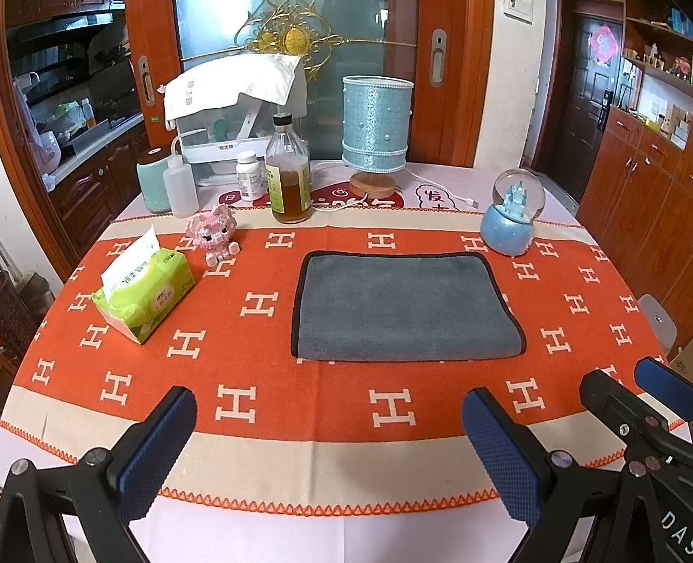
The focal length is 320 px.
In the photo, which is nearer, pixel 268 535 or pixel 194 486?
pixel 268 535

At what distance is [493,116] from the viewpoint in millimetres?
716

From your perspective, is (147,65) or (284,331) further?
(147,65)

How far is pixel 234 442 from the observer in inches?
11.17

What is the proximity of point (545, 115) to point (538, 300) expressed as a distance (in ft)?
10.23

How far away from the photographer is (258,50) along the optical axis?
2.016ft

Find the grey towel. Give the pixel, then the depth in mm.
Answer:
[405,307], 413 mm

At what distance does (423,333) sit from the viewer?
0.38m

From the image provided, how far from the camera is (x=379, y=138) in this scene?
550 mm

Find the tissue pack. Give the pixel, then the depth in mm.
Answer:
(142, 294), 351 mm

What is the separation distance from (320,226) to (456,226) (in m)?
0.26

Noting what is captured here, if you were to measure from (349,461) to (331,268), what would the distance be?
0.886 feet

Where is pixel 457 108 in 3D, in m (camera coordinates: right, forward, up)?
(0.298, 0.716, 0.459)

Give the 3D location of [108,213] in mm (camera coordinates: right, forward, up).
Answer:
(-1301, 1363, 400)

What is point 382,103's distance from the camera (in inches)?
19.86

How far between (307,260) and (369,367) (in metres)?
0.18

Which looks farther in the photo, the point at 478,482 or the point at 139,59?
the point at 139,59

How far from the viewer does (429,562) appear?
199mm

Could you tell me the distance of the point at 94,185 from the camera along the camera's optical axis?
1.22 m

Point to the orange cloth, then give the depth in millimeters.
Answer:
(276, 404), 320 millimeters
